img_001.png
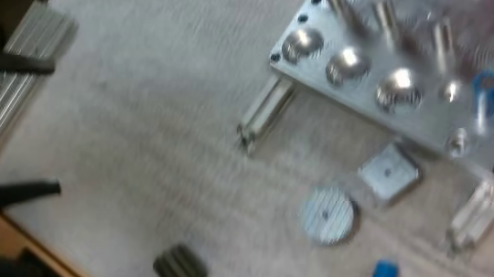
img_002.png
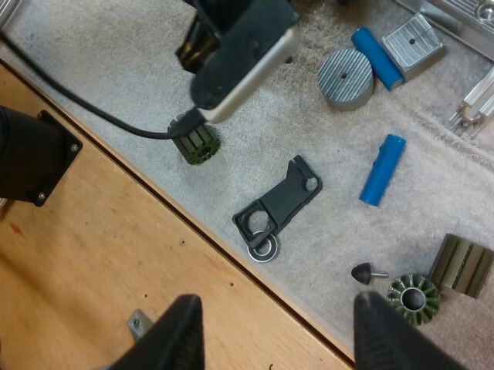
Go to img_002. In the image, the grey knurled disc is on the right.
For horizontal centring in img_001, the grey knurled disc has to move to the left.
